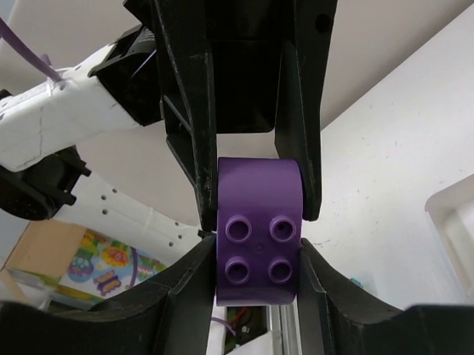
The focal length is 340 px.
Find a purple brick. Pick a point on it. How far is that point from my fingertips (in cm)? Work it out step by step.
Where the fingertips would meet: at (256, 244), depth ≈ 14.9 cm
Purple brick: at (258, 221), depth ≈ 12.5 cm
Forward = object depth − fingertip depth = 12.5 − 14.9 = -2.4 cm
Right of the fingertips ≈ 0.2 cm
Down from the fingertips ≈ -1.2 cm
Distance = √(forward² + right² + down²) = √((-2.4)² + 0.2² + (-1.2)²) = 2.7 cm
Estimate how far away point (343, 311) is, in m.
0.07
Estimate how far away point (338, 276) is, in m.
0.10
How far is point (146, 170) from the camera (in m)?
0.78
